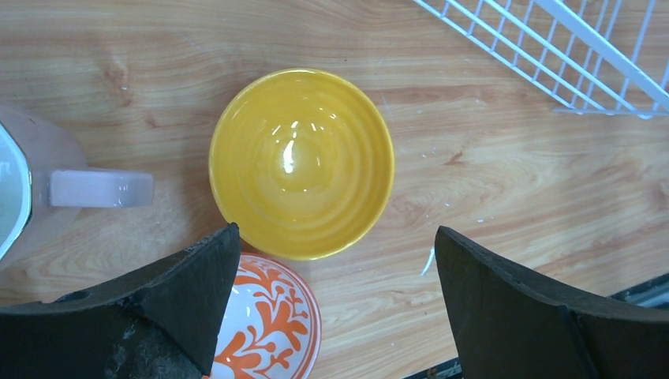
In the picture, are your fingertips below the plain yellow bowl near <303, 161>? Yes.
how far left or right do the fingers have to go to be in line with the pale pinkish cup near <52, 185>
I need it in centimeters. 11.4 centimeters left, roughly.
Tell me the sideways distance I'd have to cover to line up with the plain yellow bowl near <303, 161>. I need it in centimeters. About 2.7 centimeters left, I think.
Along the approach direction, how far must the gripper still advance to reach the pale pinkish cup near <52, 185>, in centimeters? Still 0.6 centimeters.
